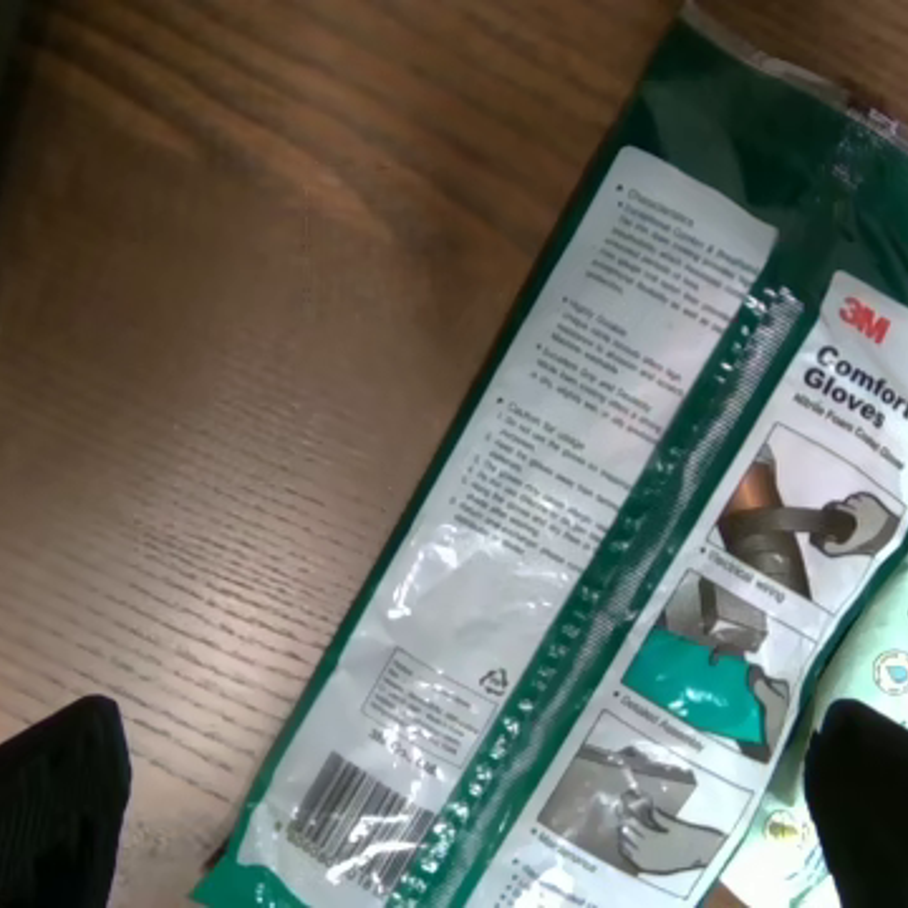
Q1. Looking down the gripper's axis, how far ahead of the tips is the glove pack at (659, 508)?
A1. 130 mm

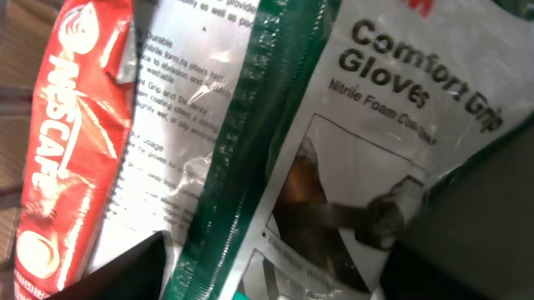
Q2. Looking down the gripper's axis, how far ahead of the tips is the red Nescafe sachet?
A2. 9 mm

